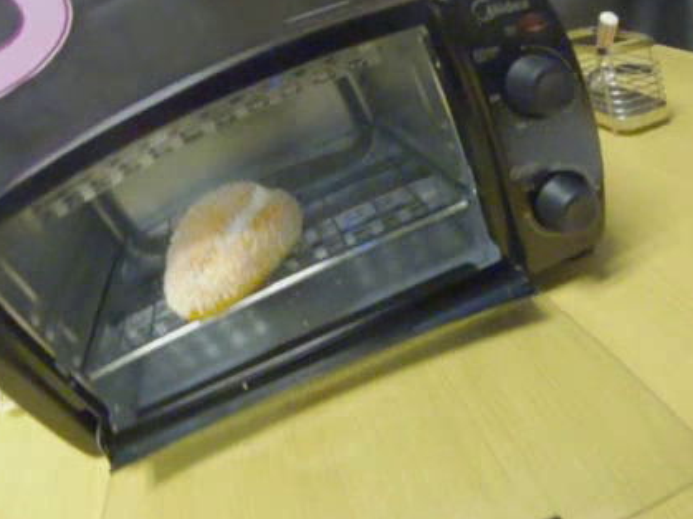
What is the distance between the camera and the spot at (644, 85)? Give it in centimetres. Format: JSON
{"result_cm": 42.6}
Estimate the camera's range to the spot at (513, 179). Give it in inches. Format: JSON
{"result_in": 10.1}
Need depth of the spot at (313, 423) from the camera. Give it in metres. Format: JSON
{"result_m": 0.275}
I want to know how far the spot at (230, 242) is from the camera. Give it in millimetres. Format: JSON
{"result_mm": 262}
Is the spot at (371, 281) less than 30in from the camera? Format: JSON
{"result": true}
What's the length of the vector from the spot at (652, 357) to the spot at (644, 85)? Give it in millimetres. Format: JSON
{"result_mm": 333}
